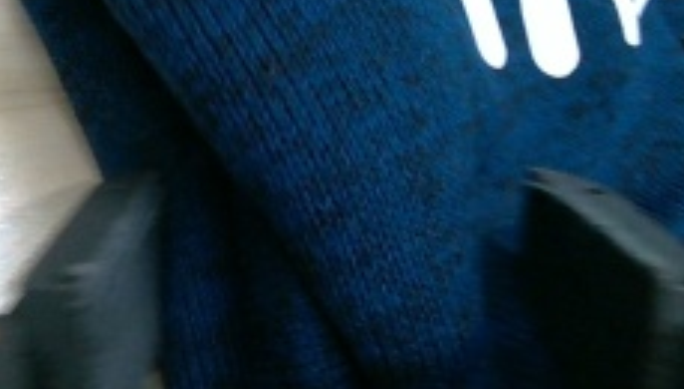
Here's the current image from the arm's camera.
### How far does the camera sit from the sweater near (371, 118)?
78 millimetres

### Tell me how far into the scene the surface at (153, 213) sits, measured from the camera.
82 millimetres

### Kindly provide the distance between the sweater near (371, 118) and the surface at (40, 133).
63 millimetres

### Next: the surface at (40, 133) or the surface at (425, 49), which is closer to the camera?
the surface at (425, 49)

### is the camera less than 40 millimetres away from the surface at (270, 219)
no

### distance from camera to the surface at (43, 270)?
66 millimetres

### How far does the camera sit from the surface at (126, 273)?
73 millimetres

### i need the depth for the surface at (198, 88)
70 millimetres

